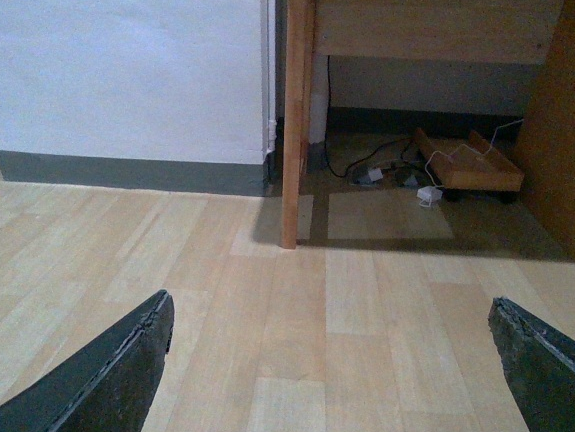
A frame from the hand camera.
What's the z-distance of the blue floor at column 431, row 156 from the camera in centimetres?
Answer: Not found.
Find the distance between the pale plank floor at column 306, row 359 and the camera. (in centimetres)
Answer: ~72.4cm.
